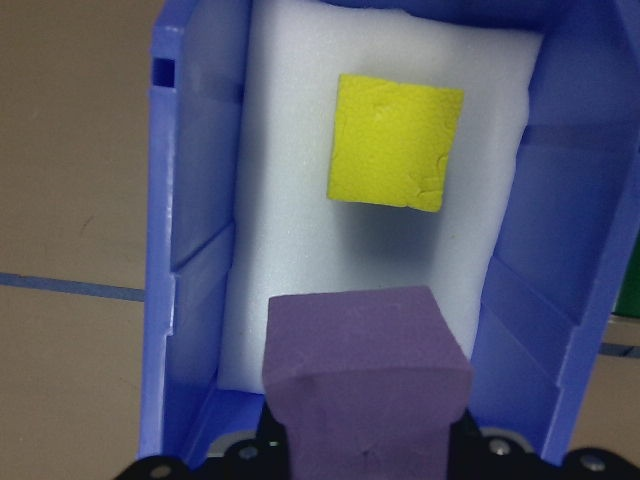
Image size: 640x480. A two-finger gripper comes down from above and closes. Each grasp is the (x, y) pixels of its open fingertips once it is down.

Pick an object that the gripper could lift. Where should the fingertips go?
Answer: [[310, 133], [456, 154]]

